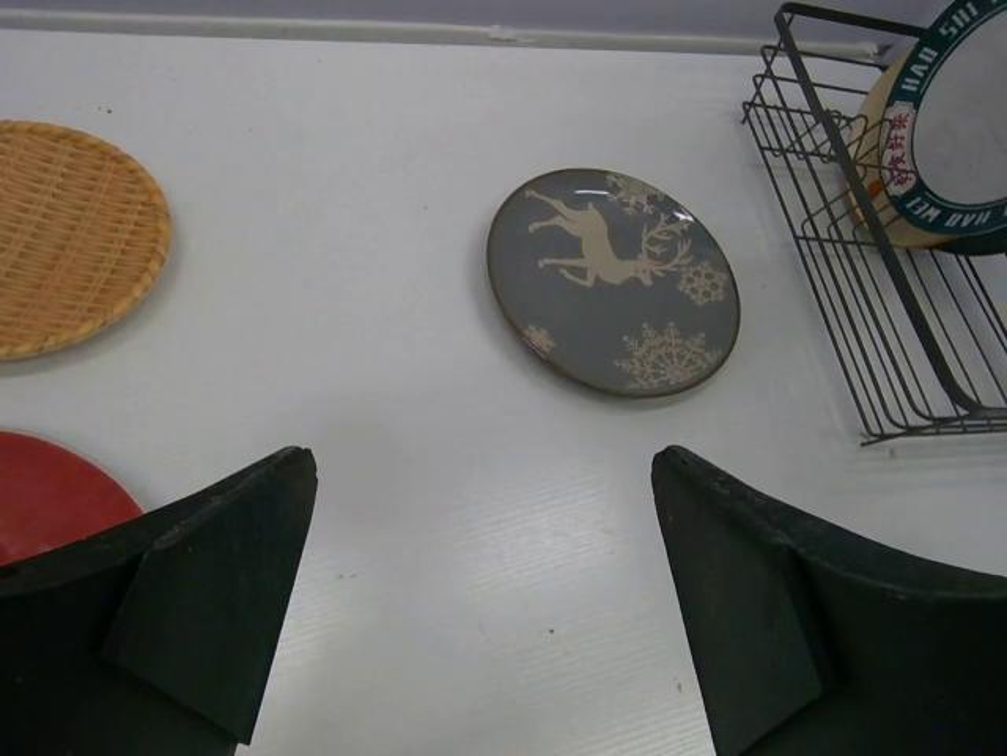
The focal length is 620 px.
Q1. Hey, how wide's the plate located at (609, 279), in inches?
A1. 8.2 in

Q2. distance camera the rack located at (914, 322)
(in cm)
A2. 42.9 cm

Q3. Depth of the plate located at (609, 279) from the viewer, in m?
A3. 0.494 m

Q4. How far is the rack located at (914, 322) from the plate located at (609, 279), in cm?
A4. 21.9 cm

